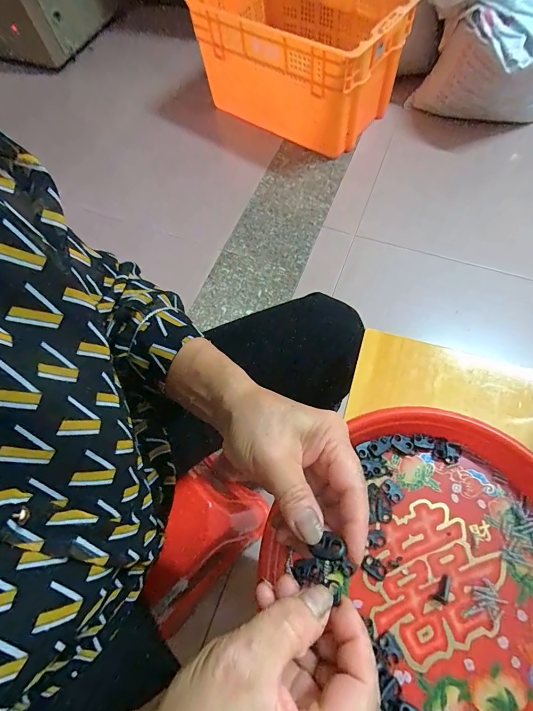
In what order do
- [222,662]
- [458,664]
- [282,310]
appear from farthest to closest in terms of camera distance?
[282,310] → [458,664] → [222,662]

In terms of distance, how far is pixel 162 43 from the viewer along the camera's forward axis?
144.8 cm

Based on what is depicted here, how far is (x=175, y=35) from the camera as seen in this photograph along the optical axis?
4.631ft

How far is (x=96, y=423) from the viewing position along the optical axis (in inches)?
8.98

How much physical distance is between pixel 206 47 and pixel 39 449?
1.377 meters

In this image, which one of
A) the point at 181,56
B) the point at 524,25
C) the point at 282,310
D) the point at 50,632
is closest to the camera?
the point at 50,632

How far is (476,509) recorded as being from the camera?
27.9 cm

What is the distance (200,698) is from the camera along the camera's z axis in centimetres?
15.3

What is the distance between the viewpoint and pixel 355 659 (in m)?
0.167

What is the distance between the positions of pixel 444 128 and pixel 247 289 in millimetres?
1075

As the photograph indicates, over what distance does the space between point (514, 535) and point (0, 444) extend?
1.138 feet

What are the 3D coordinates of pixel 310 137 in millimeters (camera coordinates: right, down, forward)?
(148, -729, 1161)

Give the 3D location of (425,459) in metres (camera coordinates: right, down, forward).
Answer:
(0.134, 0.087, 0.296)

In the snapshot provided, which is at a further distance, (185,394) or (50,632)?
(185,394)

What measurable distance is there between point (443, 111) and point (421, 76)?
0.173 metres

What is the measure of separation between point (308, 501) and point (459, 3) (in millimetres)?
1508

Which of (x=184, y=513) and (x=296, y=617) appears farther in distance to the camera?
(x=184, y=513)

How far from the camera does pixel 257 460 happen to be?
21.7cm

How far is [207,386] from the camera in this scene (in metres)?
0.270

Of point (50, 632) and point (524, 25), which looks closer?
point (50, 632)

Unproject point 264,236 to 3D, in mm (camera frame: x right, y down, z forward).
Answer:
(-2, -364, 1073)

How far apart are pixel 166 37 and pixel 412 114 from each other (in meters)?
1.040

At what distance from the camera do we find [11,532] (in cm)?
20.2
